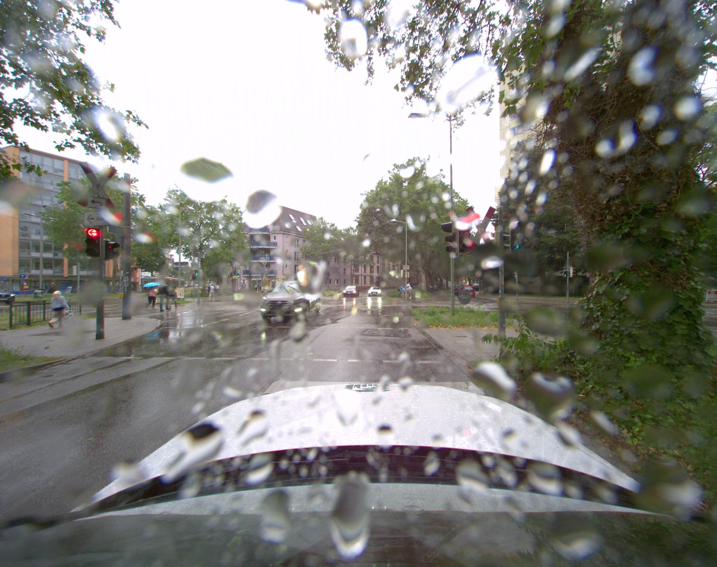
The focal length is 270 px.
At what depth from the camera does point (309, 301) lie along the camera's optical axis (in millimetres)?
11503

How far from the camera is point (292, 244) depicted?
2194 inches

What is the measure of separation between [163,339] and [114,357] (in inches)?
467

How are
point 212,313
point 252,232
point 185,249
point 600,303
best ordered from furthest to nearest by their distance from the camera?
point 252,232 → point 185,249 → point 600,303 → point 212,313

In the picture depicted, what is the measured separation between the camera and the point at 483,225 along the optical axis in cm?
704

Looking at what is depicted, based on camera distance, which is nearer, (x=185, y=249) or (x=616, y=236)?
(x=616, y=236)

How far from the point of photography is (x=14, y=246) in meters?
41.1

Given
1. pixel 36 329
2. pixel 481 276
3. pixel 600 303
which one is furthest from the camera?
pixel 481 276

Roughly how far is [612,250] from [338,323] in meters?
28.4

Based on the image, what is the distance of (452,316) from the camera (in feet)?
32.1

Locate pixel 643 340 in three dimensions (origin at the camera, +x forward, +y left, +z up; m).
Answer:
(2.85, -2.97, -0.61)

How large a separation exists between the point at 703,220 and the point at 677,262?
252 inches

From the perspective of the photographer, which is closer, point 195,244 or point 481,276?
point 195,244

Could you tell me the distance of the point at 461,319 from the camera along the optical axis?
10.0m

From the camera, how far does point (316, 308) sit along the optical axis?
13.7 metres

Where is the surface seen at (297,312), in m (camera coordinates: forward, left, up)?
(10.87, 2.66, -1.23)

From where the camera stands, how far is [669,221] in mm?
24894

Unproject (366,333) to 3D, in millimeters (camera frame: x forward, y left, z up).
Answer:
(8139, -82, -1530)

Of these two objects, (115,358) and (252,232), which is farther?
(252,232)

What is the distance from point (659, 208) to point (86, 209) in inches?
1426

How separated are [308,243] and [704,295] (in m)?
56.0

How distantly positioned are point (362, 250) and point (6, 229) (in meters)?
60.3

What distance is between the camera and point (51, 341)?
753 cm
